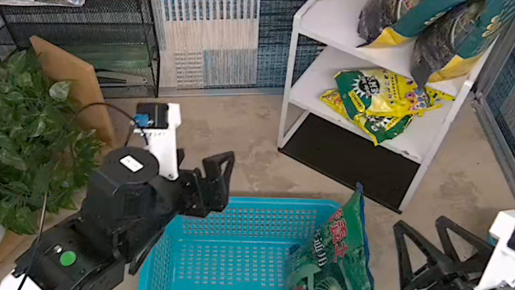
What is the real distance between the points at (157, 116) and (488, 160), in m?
0.846
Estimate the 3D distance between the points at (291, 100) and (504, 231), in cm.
51.3
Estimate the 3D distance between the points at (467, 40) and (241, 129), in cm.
58.4
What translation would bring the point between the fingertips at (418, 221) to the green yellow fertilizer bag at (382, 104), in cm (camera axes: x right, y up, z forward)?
4.2, 16.4, 27.6
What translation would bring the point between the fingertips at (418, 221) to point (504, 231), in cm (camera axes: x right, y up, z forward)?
5.1, 0.6, -9.8
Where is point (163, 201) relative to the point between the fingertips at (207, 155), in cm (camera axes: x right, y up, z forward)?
-4.6, -4.9, -11.7
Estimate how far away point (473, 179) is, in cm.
106.0
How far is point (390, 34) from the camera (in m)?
0.748
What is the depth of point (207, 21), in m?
1.120
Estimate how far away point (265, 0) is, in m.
1.081
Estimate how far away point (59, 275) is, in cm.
47.6
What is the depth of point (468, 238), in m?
0.613
